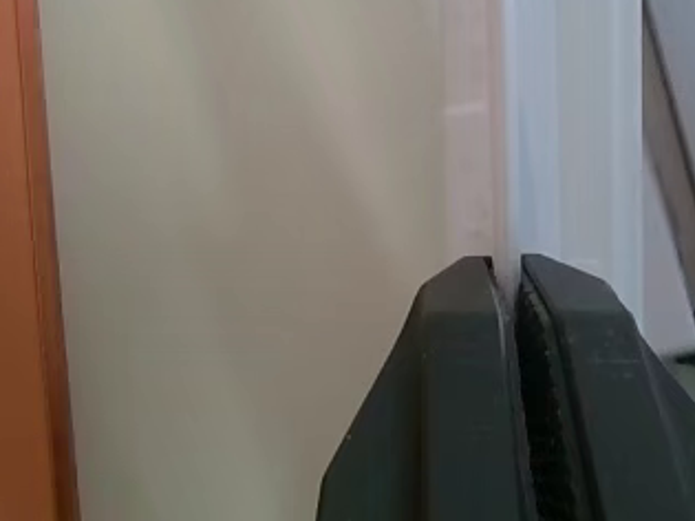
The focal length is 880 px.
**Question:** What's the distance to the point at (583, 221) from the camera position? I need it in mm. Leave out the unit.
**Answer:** 148

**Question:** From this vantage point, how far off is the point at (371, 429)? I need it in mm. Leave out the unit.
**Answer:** 68

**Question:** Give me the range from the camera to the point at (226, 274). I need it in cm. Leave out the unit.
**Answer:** 14.5

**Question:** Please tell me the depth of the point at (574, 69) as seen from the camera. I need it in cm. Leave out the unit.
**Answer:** 14.4

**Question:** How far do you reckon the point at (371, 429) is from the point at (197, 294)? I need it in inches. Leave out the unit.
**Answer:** 3.0

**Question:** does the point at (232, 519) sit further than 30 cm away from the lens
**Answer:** no

